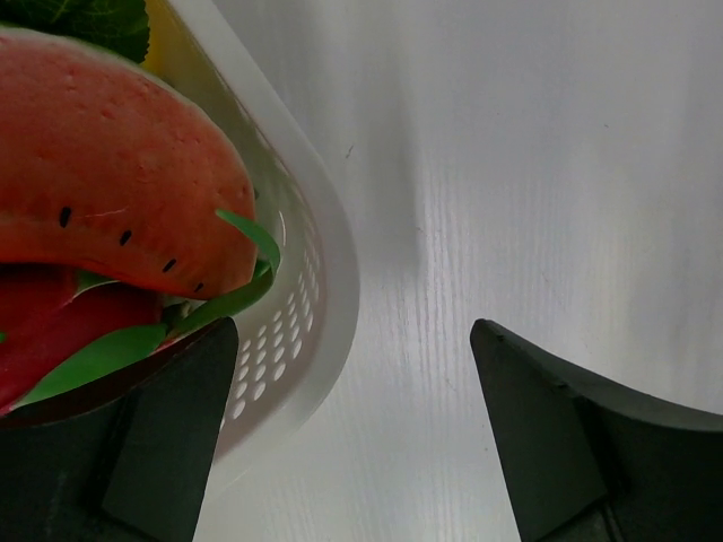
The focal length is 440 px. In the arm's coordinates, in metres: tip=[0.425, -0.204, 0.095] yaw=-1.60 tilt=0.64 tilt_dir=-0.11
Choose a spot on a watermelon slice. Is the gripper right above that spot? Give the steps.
Watermelon slice: pixel (119, 172)
Spot straight below the gripper: (357, 332)
Gap right in the image: about -0.068 m
Gap up in the image: about 0.052 m
Image right, in the arm's axes = (cos(yaw), sin(yaw)) = (cos(-1.60), sin(-1.60)) = (-0.029, -1.000)
Image up, in the arm's axes = (-sin(yaw), cos(yaw)) = (1.000, -0.029)
Move = gap right * image right + gap up * image up = -0.068 * (-0.029, -1.000) + 0.052 * (1.000, -0.029) = (0.054, 0.066) m
New position = tip + move = (0.425, -0.204) + (0.054, 0.066) = (0.479, -0.138) m
Distance to move = sqrt(0.054^2 + 0.066^2) = 0.085 m
Lined up (within 0.02 m)? 0.085 >= 0.02, so no
